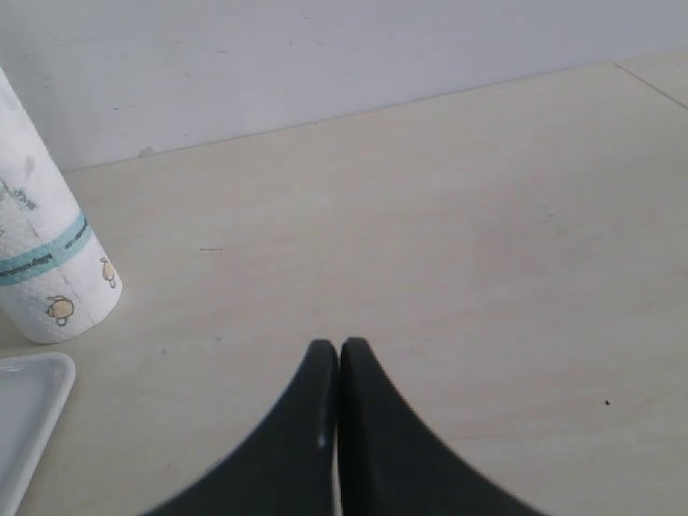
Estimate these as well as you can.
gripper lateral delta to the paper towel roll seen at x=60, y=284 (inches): 8 to the left
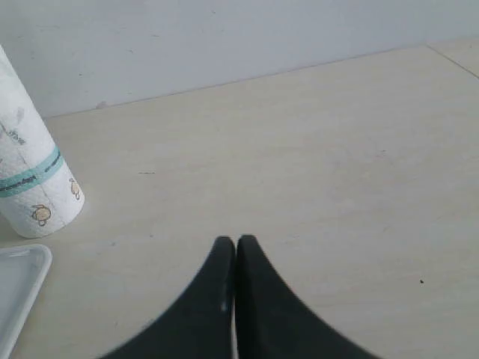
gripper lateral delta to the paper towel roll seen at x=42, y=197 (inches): 8 to the left
